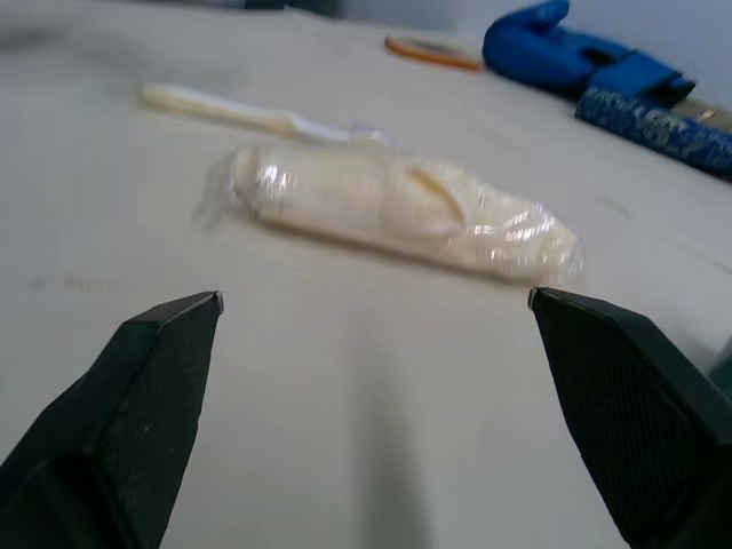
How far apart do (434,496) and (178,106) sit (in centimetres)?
29.3

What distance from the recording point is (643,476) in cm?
6.5

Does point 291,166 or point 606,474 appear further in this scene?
point 291,166

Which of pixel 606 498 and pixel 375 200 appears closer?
pixel 606 498

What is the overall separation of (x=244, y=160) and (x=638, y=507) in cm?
21.0

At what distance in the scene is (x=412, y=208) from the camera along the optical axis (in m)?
0.216

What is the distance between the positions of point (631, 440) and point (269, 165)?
0.628 ft

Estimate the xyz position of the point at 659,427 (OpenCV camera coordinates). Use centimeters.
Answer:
(4.2, 2.1, 6.2)

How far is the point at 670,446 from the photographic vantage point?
60 mm

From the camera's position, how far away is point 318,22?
710 millimetres

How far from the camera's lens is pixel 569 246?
0.229 m

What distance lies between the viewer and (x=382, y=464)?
0.461 ft

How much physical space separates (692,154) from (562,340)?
1.771 feet

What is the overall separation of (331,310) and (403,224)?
58 millimetres

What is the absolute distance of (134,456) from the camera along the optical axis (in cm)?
6.2

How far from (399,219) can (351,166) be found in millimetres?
36

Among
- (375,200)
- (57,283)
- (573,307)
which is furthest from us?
(375,200)

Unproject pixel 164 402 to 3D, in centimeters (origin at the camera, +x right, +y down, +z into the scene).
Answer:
(-3.1, 2.0, 7.1)

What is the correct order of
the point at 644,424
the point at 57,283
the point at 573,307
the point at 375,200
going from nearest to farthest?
the point at 644,424 → the point at 573,307 → the point at 57,283 → the point at 375,200

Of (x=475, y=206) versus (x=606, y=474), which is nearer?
(x=606, y=474)

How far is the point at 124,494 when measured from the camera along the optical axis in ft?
0.195

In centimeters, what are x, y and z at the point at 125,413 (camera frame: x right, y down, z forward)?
(-3.2, 1.9, 6.0)

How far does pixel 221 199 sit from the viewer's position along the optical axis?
0.239m
